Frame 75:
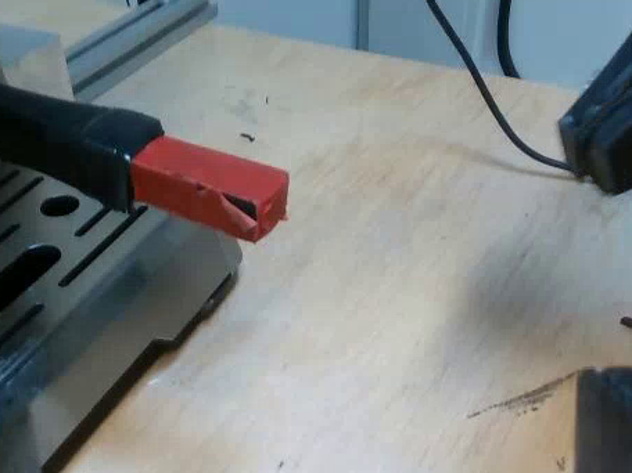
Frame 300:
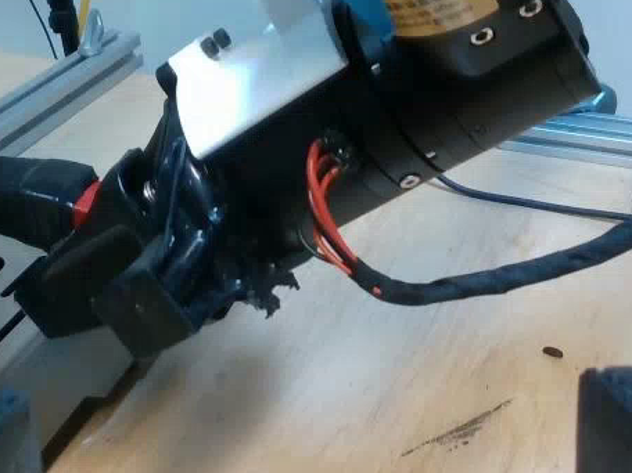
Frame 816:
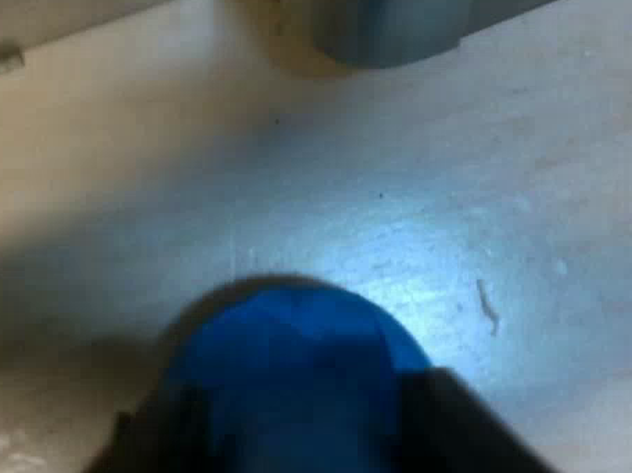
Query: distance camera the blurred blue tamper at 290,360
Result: About 12.8 cm
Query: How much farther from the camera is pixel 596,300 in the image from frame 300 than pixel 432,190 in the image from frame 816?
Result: 31.4 cm
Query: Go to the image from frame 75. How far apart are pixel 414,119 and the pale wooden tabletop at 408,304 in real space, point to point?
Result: About 20.0 cm
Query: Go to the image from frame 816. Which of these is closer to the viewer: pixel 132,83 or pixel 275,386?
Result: Pixel 275,386
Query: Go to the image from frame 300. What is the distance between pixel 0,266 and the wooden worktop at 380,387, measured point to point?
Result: About 19.6 cm
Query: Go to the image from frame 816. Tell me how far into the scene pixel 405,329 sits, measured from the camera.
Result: About 14.5 cm
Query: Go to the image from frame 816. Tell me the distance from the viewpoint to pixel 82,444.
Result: About 14.8 cm
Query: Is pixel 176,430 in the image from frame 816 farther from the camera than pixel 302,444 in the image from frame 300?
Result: Nope
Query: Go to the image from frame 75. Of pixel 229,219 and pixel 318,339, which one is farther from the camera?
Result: Pixel 318,339
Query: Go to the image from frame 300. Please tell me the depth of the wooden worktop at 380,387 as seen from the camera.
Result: About 41.3 cm
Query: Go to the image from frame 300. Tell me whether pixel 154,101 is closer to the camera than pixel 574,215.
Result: Nope
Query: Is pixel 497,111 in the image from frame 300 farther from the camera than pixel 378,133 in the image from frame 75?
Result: Nope
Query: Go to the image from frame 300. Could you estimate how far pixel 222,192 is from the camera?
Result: About 24.0 cm
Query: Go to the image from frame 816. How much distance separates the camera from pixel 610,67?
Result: About 16.2 cm
